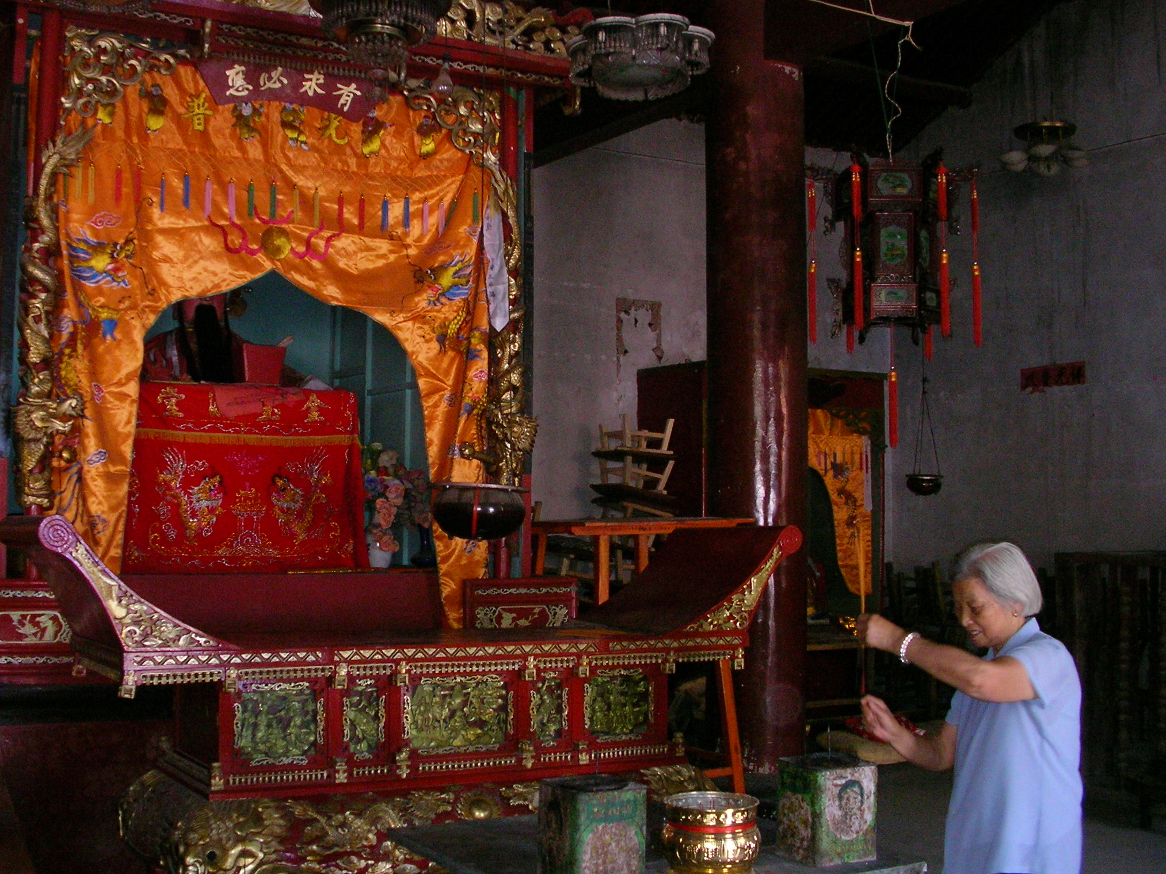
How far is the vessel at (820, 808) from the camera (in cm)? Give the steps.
Opposite edges: (826, 752), (826, 865)
Actual size ~ 25.9 cm
Size in the image = 865 - 752 = 113 px
Focal length ~ 1440 px
Distance = focal length * actual size / size in the image = 1440 * 25.9 / 113 = 330.1 cm
